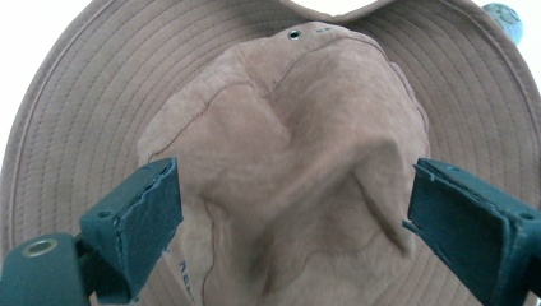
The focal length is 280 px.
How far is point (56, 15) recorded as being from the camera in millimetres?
241

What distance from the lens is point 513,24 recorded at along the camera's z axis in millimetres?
268

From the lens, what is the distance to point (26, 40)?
0.235 m

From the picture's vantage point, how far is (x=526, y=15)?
0.279 m
